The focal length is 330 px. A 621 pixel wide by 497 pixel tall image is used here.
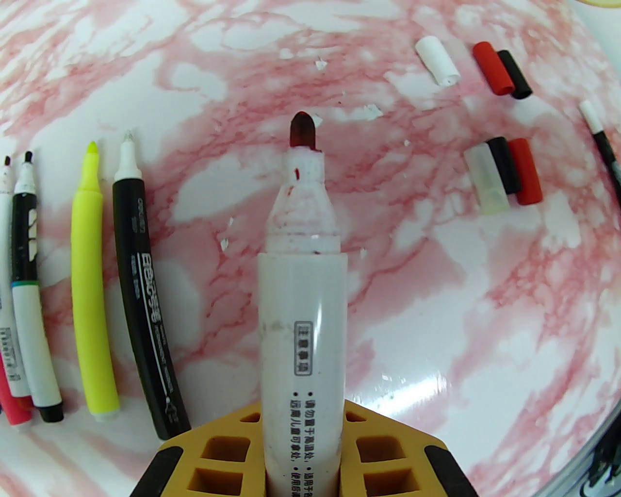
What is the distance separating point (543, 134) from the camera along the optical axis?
171mm

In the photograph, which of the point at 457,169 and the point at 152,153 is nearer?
the point at 152,153

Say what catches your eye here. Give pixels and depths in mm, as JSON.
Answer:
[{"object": "black pen", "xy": [140, 301], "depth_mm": 111}, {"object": "white cap", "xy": [437, 60], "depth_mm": 150}, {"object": "yellow pen", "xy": [92, 290], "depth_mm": 109}, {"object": "table", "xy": [436, 316], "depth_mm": 140}, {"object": "white pen", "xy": [301, 310], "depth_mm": 52}, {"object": "pale cap", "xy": [486, 179], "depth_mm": 145}]

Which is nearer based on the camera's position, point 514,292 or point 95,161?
point 95,161

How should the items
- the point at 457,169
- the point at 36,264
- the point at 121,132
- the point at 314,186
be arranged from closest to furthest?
the point at 314,186, the point at 36,264, the point at 121,132, the point at 457,169

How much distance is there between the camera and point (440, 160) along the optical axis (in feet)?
0.498

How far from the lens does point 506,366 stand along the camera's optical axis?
0.143 meters

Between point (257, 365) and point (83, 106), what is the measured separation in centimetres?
15.8

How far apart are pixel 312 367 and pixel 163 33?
0.187 m

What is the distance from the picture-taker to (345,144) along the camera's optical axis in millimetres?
145

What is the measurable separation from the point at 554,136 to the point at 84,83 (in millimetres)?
313

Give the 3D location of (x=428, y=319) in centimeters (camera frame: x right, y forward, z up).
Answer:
(5.8, 14.0, -3.1)

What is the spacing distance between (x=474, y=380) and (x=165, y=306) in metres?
0.150

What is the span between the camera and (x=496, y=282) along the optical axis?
14.8 cm

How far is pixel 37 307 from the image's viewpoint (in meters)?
0.107

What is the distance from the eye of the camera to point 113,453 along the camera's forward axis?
11.0cm

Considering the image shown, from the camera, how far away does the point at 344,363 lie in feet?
0.184

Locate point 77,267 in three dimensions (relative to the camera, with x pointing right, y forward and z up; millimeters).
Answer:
(-90, 108, -7)
